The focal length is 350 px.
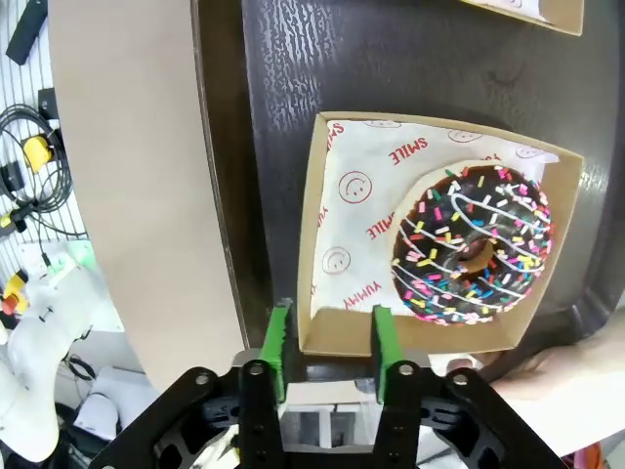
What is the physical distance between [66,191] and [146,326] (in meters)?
0.319

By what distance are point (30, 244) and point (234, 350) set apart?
1.773 ft

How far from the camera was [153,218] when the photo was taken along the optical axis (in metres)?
0.435

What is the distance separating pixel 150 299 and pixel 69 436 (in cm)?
182.8

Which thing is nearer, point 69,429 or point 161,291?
point 161,291

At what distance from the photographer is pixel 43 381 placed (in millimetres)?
445

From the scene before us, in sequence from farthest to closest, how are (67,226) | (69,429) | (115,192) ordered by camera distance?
(69,429)
(67,226)
(115,192)

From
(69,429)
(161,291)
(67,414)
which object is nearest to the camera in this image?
(161,291)

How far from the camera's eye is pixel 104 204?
16.75 inches

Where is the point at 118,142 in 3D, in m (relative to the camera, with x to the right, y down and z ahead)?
(-0.250, -0.125, 0.386)

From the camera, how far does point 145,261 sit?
46.7 cm

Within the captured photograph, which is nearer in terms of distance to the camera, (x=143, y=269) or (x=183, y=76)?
(x=183, y=76)

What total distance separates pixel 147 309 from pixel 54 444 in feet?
1.051

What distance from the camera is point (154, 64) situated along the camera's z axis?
344 mm

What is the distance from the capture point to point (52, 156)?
0.519 m

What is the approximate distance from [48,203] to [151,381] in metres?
0.416

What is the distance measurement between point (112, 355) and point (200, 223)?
194.7cm

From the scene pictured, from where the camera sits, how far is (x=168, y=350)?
1.807 ft

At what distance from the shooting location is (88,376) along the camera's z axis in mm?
1985

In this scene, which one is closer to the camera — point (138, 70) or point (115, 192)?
point (138, 70)

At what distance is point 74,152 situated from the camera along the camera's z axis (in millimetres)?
389

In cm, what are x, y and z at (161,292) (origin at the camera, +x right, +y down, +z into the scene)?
(-23.3, 7.7, 49.2)

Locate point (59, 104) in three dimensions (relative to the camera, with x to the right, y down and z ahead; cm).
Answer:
(-34.2, -18.2, 35.6)
